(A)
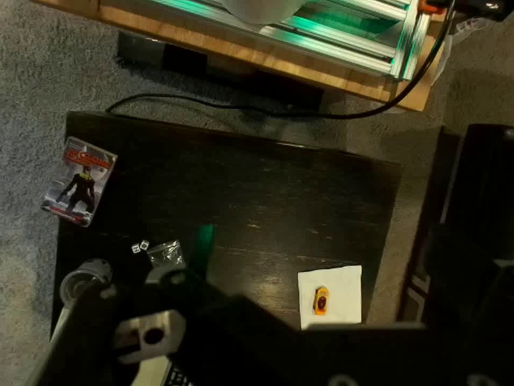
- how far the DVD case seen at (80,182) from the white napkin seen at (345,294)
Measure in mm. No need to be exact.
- 710 millimetres
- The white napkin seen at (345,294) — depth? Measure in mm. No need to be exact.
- 1027 millimetres
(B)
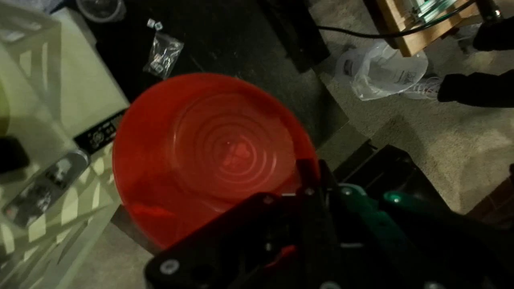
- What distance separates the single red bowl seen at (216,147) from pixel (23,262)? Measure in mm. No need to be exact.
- 483 millimetres
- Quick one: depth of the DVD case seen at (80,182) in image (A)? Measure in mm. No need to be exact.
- 891 millimetres
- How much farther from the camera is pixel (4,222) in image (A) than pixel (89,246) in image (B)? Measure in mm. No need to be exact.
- 877 millimetres
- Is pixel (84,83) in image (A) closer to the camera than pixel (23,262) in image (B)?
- No
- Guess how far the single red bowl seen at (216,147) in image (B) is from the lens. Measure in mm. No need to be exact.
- 207 millimetres
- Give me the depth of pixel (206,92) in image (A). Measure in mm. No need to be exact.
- 1285 millimetres
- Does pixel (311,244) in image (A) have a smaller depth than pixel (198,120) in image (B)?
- No
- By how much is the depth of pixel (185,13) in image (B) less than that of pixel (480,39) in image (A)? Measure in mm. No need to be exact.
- 542 millimetres
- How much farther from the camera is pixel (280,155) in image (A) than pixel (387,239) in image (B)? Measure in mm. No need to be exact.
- 848 millimetres
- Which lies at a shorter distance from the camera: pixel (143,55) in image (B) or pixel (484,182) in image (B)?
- Pixel (143,55) in image (B)
